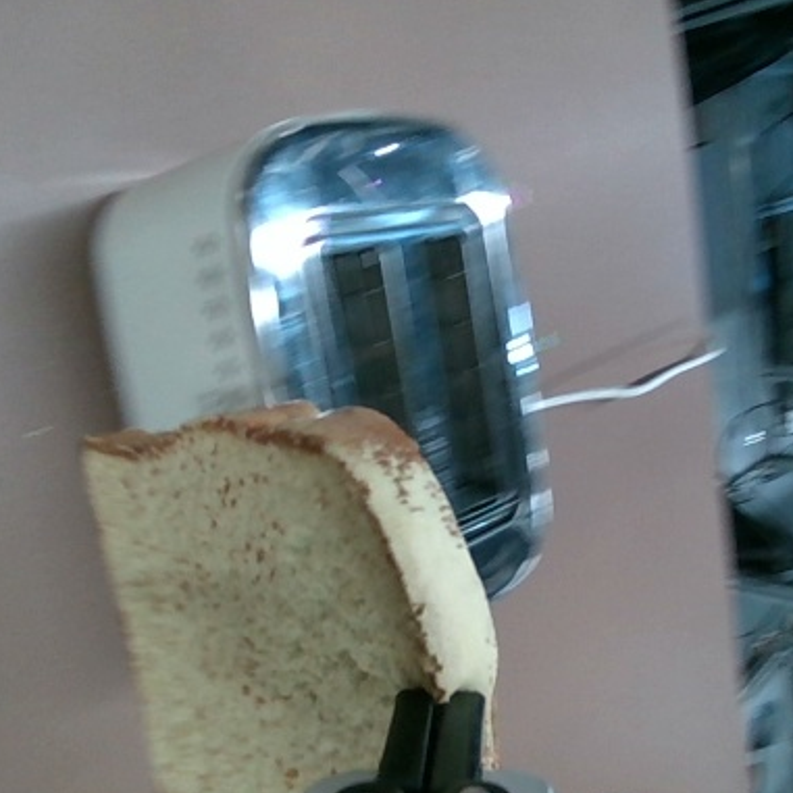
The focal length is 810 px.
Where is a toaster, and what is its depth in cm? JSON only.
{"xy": [323, 261], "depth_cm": 33.0}
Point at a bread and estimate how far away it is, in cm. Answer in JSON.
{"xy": [294, 581], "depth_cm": 17.3}
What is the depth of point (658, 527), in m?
0.85
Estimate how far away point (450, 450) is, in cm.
41.8
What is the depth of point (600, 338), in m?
0.76
